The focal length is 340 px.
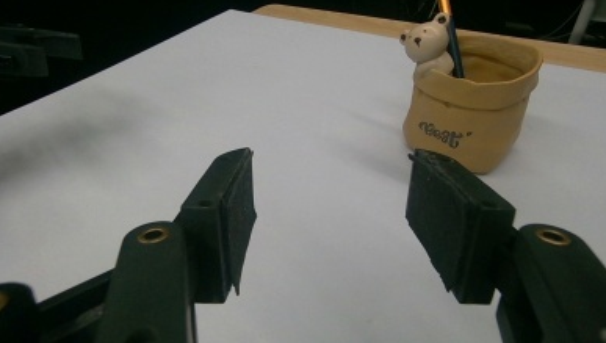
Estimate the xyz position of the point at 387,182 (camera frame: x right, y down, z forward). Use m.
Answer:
(0.066, 0.008, 0.265)

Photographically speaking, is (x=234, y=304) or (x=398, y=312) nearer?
(x=398, y=312)

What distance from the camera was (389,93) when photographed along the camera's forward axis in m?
0.357

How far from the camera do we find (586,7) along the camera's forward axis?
1311mm

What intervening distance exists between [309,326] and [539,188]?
0.183 meters

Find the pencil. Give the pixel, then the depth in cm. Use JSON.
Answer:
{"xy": [448, 19], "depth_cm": 21.5}

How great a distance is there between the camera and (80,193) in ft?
1.041

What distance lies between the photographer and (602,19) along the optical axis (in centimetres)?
132.5

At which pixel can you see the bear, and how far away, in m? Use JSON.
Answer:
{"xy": [426, 46], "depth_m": 0.216}

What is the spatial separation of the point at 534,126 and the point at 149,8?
95.6 centimetres

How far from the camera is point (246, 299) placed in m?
0.213

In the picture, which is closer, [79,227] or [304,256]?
[304,256]

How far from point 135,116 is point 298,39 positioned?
25.0 centimetres

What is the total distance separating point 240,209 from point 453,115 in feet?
0.612

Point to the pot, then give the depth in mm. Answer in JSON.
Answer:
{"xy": [470, 104], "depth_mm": 214}

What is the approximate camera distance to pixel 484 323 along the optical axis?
0.179 meters

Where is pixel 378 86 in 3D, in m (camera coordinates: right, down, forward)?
(0.082, -0.092, 0.369)

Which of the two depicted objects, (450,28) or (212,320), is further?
(450,28)

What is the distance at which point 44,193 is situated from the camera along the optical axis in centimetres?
32.5

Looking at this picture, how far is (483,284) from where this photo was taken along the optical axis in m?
0.073
